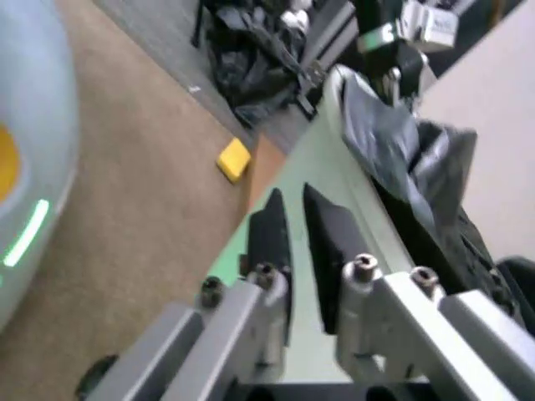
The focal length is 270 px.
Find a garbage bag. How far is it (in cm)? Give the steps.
Position in the image: (255, 52)
Edges: (210, 65), (300, 68)
Span in the image = √((300 − 210)² + (68 − 65)²) = 90 px
Real span ≈ 30.1 cm
Distance from the camera = focal length × real span / span in the image = 270 × 30.1 / 90 = 90.3 cm
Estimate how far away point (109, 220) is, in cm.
47.1
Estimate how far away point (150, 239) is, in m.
0.510
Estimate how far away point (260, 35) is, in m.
0.865
